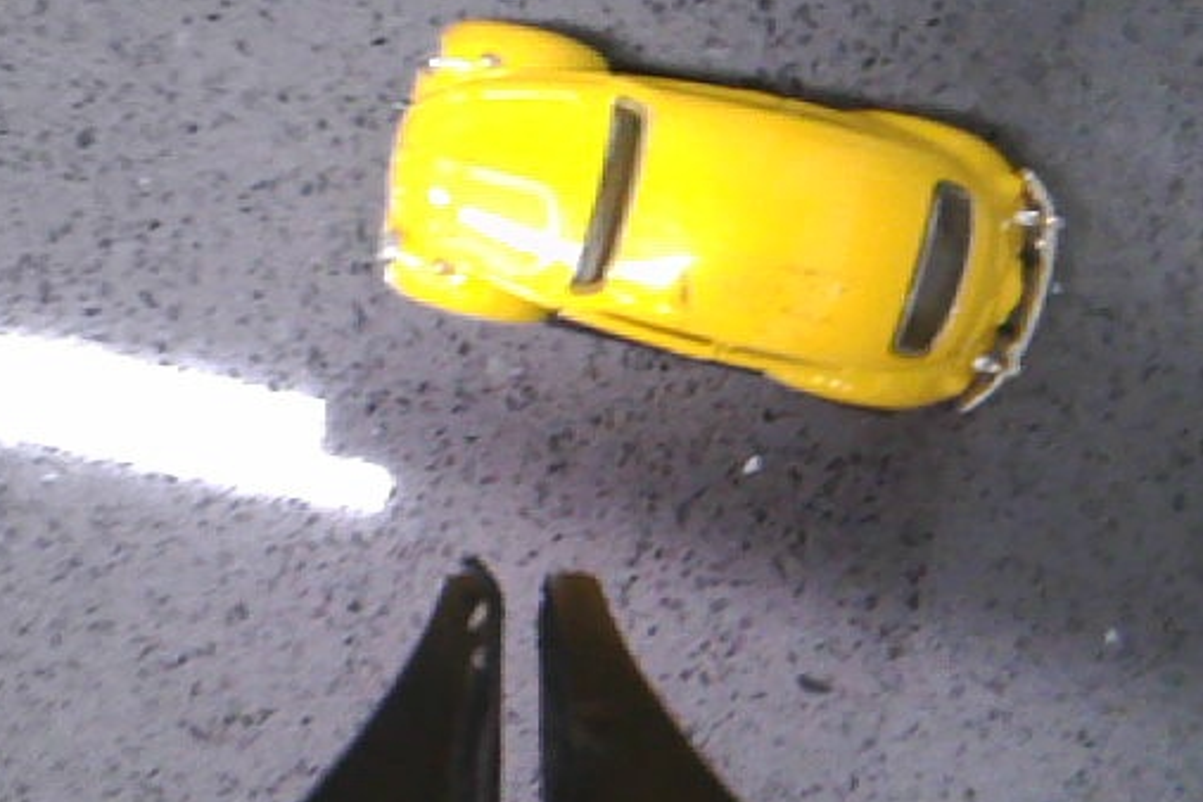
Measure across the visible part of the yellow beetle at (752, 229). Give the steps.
Real size ≈ 11.1 cm
Edge pixels: (394, 146), (1041, 296)
Size in the image = √((1041 - 394)² + (296 - 146)²) = 664 px
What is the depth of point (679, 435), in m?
0.214
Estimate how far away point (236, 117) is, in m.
0.215
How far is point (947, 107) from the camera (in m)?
0.208
